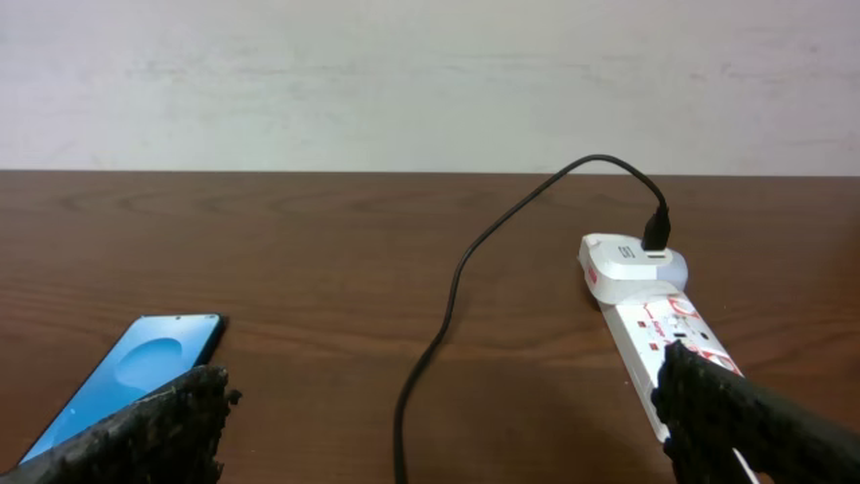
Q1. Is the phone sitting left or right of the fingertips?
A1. left

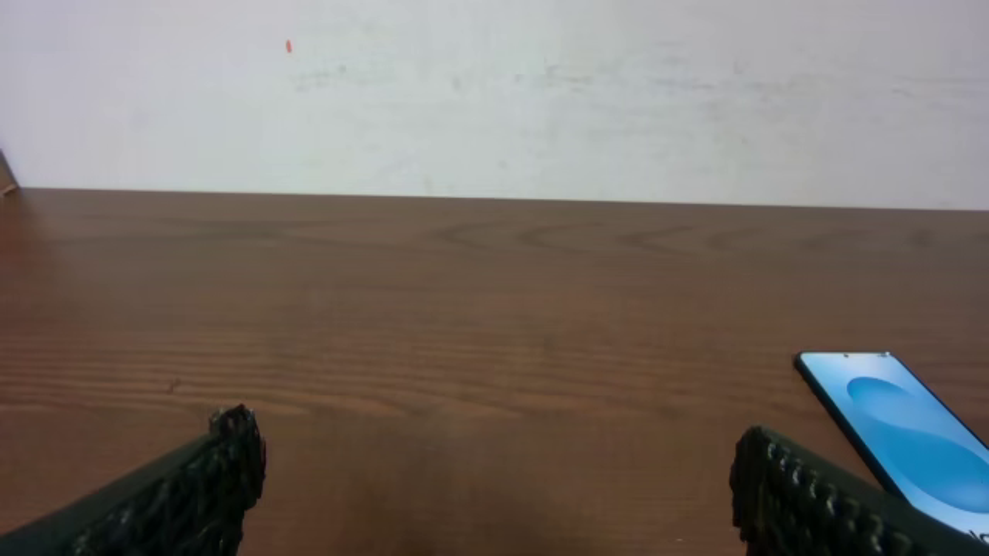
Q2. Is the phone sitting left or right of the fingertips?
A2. right

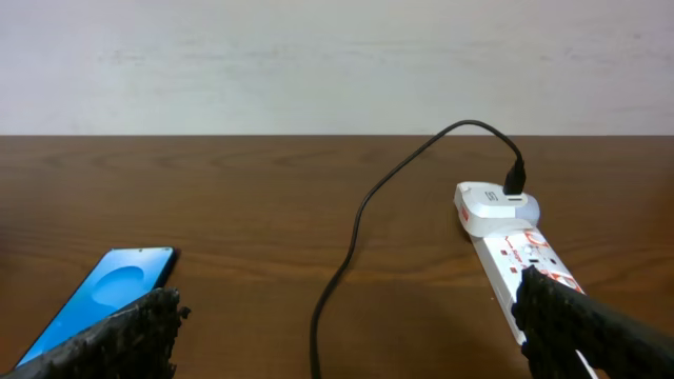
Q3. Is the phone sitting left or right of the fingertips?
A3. left

